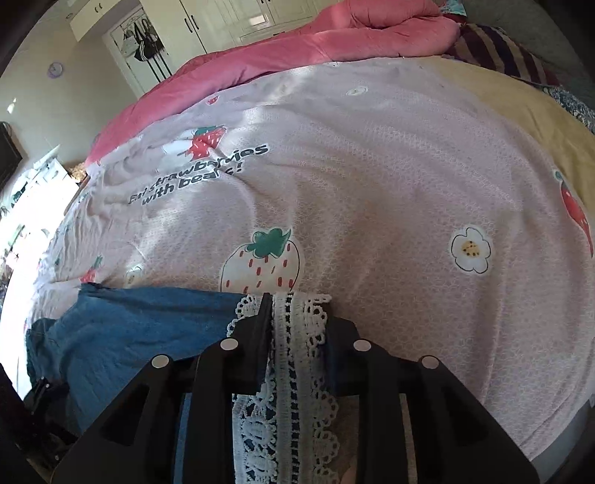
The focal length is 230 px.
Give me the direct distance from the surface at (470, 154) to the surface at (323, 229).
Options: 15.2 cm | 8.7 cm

15.2 cm

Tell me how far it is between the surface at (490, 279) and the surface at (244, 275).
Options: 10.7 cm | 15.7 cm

15.7 cm

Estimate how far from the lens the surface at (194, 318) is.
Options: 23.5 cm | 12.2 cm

12.2 cm

